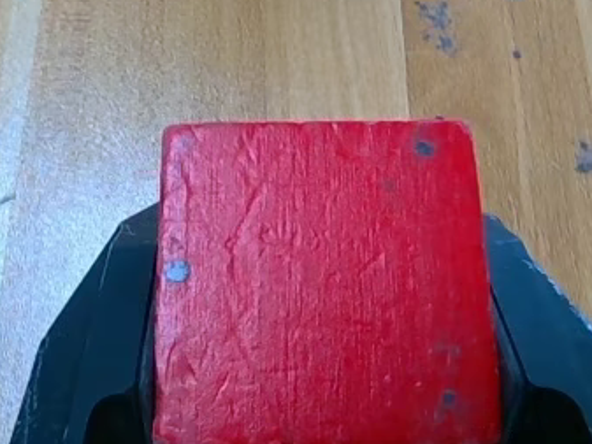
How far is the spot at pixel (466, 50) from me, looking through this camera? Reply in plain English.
I'd estimate 6.0 in.
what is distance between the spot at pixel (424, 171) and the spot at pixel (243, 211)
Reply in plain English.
I'd say 1.0 in.
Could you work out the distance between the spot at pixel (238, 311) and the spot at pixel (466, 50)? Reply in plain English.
~3.5 in
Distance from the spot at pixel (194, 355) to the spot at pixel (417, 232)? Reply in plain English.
Somewhere around 1.4 in.
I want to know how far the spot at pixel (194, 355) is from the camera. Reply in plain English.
Its depth is about 3.5 in.
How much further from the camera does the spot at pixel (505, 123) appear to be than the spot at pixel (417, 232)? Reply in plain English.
It's 1.9 in deeper.
